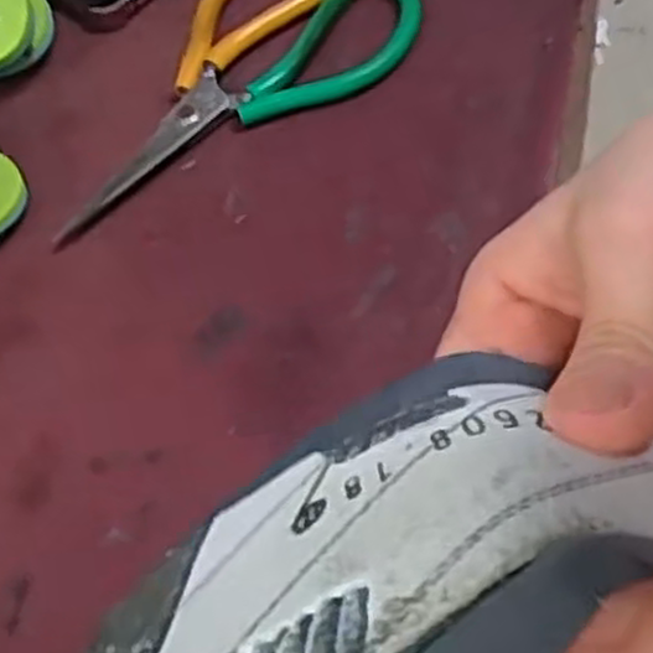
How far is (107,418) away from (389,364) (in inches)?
4.24

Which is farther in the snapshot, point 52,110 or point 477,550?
point 52,110

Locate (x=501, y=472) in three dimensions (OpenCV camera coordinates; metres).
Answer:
(0.030, 0.025, 0.161)

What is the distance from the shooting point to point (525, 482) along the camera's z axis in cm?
15.8

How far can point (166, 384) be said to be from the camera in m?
0.37

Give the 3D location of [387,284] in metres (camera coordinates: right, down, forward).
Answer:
(0.024, -0.017, 0.374)

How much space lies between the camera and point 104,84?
45.7cm

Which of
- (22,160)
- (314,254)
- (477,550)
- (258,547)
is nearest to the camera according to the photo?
(477,550)

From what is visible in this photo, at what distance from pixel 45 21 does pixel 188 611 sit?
0.35 metres

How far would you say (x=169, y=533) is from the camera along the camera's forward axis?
0.34m

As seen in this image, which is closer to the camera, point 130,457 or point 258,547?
point 258,547

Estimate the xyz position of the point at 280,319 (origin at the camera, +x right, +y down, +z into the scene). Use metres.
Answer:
(-0.018, -0.003, 0.375)

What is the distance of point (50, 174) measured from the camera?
0.43 m

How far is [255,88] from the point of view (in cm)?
42.5

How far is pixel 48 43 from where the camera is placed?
1.482ft

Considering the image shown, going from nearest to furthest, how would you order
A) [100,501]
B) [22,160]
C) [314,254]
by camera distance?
[100,501]
[314,254]
[22,160]

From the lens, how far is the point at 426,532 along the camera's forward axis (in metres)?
0.15

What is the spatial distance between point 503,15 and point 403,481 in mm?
329

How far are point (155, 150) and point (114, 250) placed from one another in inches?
1.89

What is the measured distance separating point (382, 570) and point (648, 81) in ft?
4.27

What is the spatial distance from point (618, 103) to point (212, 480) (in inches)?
43.13

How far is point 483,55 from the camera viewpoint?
0.43 meters
